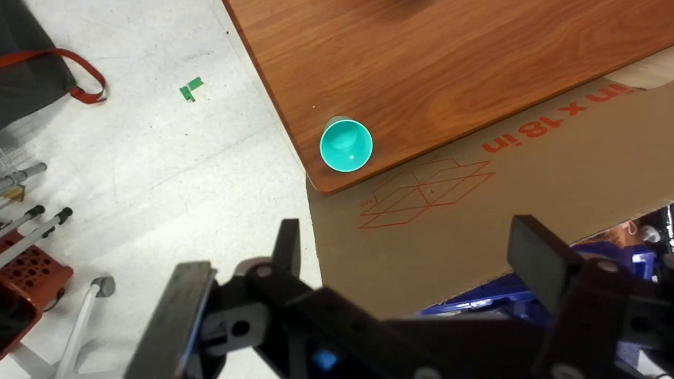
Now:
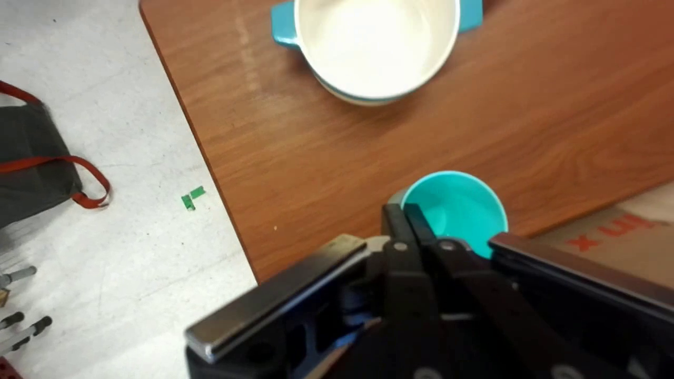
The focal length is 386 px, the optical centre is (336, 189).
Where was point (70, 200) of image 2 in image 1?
[67, 95]
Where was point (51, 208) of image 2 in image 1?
[49, 104]
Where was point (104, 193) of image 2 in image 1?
[100, 88]
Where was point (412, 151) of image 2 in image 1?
[435, 32]
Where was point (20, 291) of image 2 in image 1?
[35, 186]
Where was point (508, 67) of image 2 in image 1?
out of view
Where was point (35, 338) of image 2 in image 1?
[60, 227]
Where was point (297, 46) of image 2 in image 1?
out of view
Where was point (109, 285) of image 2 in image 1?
[121, 176]
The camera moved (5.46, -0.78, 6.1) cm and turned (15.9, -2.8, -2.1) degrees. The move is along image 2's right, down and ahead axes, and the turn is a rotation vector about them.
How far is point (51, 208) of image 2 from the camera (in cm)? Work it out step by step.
Match in image 1: (49, 104)
Lens distortion: small
Corrected for the turn = (49, 104) rotated by (-15.9, 2.8, 2.1) degrees = (85, 204)
Shift in x = 85 − 51 = 34 px
Pixels from centre = 85 − 336 = -251 px
Depth = (focal length × move right − pixels from centre × move ahead) / shift = (386 × 5.46 − (-251) × 6.1) / 34 = (2107.56 − (-1531.1)) / 34 = 3638.66 / 34 = 107.0 cm
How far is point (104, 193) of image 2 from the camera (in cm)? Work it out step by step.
Match in image 1: (100, 88)
Lens distortion: small
Corrected for the turn = (100, 88) rotated by (-15.9, 2.8, 2.1) degrees = (134, 191)
Shift in x = 134 − 104 = 30 px
Pixels from centre = 134 − 336 = -202 px
Depth = (focal length × move right − pixels from centre × move ahead) / shift = (386 × 5.46 − (-202) × 6.1) / 30 = (2107.56 − (-1232.2)) / 30 = 3339.76 / 30 = 111.3 cm
